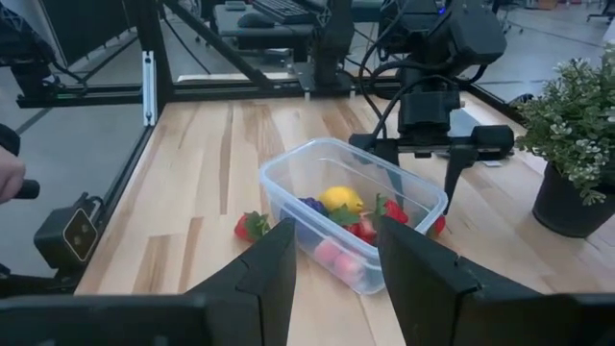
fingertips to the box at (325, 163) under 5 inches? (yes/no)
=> no
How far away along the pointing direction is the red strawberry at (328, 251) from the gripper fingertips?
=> The red strawberry at (328, 251) lies ahead of the gripper tips, along the gripper axis, by 165 millimetres.
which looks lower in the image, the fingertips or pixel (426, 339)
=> Pixel (426, 339) is lower in the image.
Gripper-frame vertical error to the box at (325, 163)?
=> In the gripper's own frame, the vertical correction needed to align with the box at (325, 163) is 72 millimetres down.
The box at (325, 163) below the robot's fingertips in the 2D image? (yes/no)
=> No.
